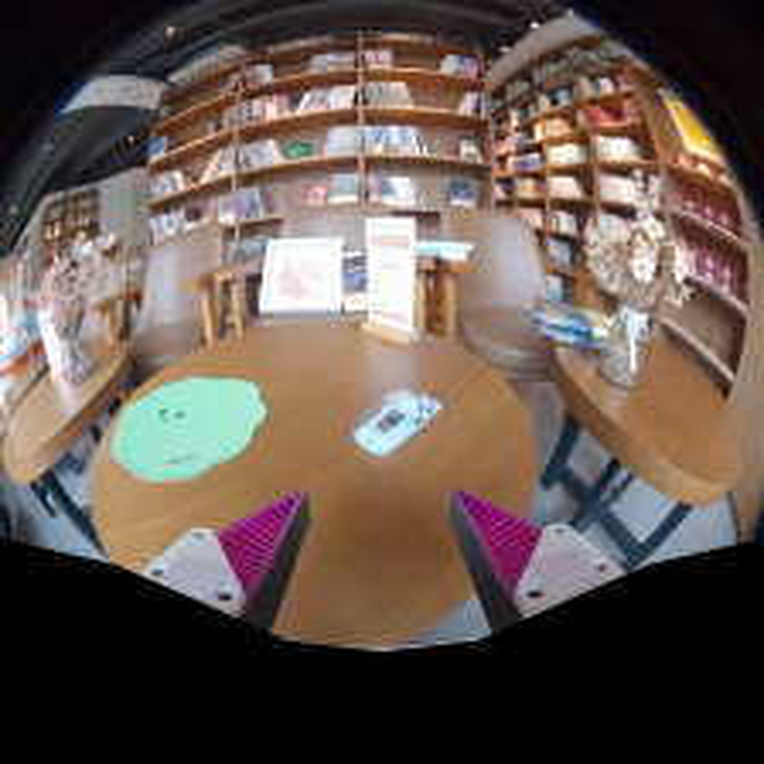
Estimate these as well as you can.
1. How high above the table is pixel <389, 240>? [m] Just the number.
0.177
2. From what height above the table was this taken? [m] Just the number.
0.216
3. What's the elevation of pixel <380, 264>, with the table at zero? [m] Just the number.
0.132
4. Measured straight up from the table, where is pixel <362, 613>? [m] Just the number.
0.000
